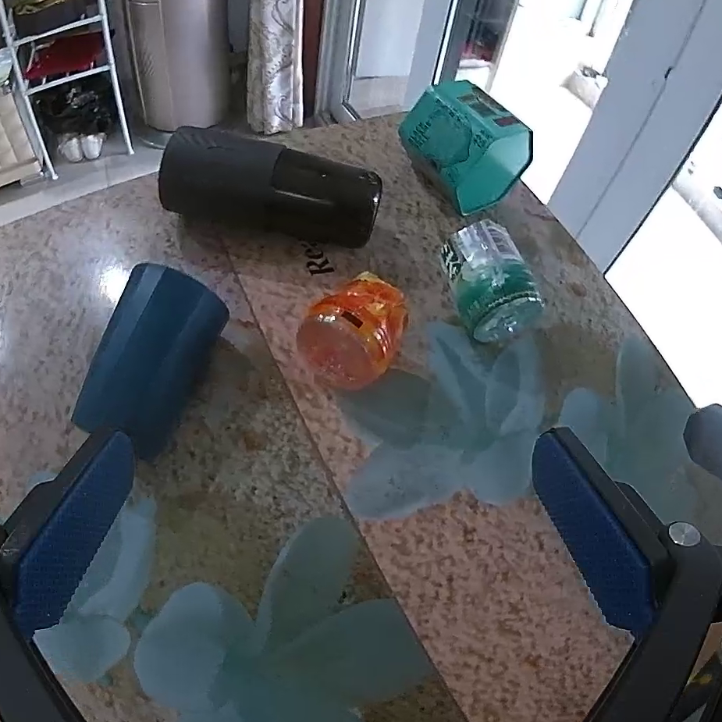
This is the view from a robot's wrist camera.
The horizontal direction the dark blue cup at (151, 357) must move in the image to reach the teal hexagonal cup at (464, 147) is right.
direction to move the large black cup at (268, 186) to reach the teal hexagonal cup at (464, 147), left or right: right
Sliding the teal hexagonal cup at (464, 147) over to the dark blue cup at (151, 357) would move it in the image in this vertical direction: down.
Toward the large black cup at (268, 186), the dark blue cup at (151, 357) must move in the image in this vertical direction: up.
